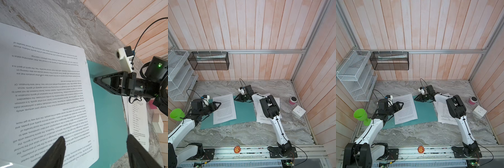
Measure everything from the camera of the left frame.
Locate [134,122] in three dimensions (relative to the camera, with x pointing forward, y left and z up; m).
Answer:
(0.413, -0.237, -0.172)

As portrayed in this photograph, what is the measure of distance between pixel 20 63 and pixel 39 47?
5.4cm

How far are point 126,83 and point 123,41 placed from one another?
432 mm

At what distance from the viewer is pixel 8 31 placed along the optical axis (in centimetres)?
20.2

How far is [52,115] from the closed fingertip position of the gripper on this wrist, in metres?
0.14

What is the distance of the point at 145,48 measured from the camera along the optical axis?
0.63 metres

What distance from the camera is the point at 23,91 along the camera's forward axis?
0.628 ft

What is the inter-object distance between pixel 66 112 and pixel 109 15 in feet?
1.51

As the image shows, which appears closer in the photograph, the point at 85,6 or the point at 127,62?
the point at 127,62

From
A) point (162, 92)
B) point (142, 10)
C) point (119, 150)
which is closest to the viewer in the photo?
point (162, 92)

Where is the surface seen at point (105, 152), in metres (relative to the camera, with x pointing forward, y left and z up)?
(0.272, -0.066, -0.193)

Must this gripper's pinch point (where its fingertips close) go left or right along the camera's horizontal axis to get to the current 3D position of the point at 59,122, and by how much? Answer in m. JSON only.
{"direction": "left", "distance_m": 0.063}

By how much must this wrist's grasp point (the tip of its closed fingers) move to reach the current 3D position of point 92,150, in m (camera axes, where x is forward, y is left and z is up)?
(0.155, -0.013, -0.115)

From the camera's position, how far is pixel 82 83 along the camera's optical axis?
280 mm

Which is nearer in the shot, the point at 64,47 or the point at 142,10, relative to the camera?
the point at 64,47

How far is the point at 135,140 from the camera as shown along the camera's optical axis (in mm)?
75

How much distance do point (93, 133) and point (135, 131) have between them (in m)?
0.27

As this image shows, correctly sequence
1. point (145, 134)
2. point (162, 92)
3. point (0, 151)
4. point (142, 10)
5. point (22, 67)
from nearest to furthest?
1. point (0, 151)
2. point (22, 67)
3. point (162, 92)
4. point (142, 10)
5. point (145, 134)

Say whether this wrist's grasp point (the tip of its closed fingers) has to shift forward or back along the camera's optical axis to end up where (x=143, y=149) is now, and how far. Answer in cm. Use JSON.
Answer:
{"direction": "back", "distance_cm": 2.6}

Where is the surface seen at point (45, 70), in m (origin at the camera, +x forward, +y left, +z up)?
(0.226, 0.085, 0.028)

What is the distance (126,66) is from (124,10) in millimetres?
304

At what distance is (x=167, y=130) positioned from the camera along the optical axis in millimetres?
607

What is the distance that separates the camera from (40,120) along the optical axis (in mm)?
195

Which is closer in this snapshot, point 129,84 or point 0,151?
point 0,151

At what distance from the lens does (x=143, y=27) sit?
491mm

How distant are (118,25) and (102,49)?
0.21 meters

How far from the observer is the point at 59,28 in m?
0.28
